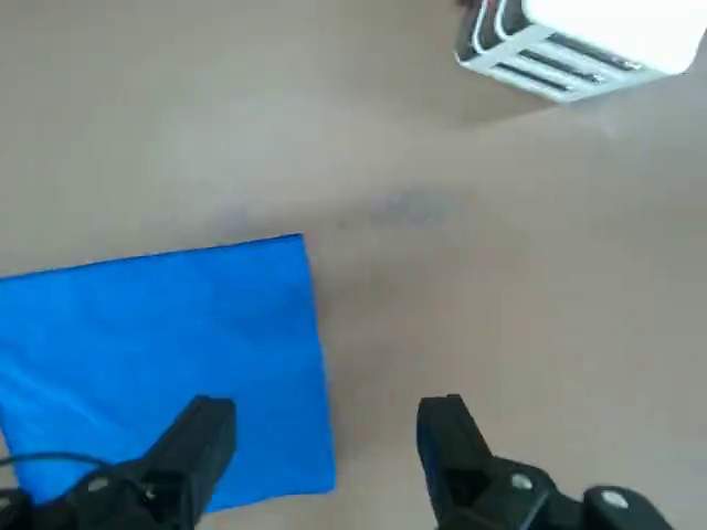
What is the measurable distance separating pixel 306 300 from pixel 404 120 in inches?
9.68

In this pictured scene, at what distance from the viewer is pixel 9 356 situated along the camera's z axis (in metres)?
0.481

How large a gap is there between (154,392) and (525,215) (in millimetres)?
514

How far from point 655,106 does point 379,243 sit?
0.405 metres

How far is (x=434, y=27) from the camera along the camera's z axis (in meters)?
0.490

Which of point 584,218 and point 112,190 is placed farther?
point 584,218

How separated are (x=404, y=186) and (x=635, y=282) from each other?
1.201ft

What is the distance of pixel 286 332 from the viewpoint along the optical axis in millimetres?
527

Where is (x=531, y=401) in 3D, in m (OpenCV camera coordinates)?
(0.251, 0.190, 0.611)

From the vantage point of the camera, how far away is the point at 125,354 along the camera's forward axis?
50.0cm

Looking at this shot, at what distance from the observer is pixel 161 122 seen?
0.464 metres

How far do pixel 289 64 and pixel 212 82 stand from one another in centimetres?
8.7

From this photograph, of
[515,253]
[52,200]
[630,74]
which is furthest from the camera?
[515,253]

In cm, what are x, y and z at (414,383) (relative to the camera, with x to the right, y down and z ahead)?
(7.8, 15.4, 57.5)

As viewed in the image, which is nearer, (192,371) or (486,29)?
(486,29)

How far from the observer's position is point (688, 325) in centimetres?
63.0

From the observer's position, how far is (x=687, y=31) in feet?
1.232

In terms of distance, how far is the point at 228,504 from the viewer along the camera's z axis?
555 millimetres

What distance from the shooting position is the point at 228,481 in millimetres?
549

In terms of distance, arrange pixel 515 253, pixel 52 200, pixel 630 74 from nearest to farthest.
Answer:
pixel 630 74
pixel 52 200
pixel 515 253

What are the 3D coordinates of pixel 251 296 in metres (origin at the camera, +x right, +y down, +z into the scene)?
(-0.126, 0.032, 0.512)

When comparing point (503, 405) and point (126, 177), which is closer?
point (126, 177)

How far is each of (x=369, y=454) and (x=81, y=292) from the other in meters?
0.414
